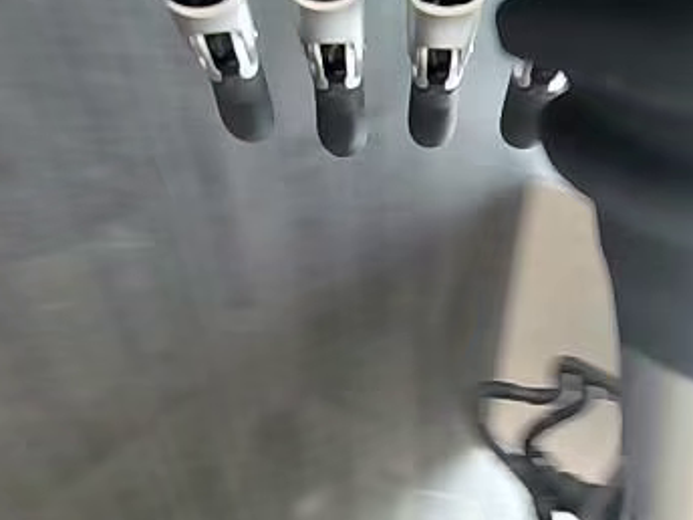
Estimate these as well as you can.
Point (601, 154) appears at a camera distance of 6.4 cm.
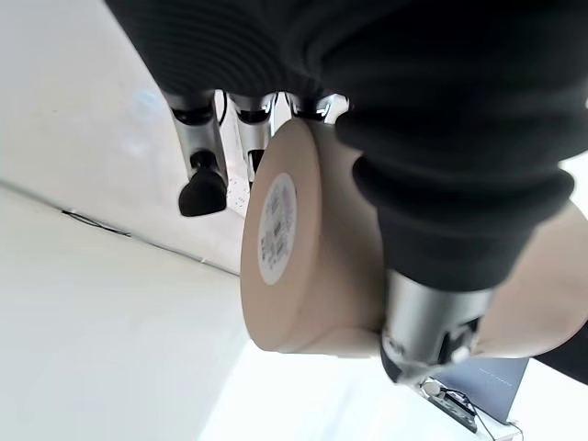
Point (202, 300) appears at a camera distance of 67.1 cm.
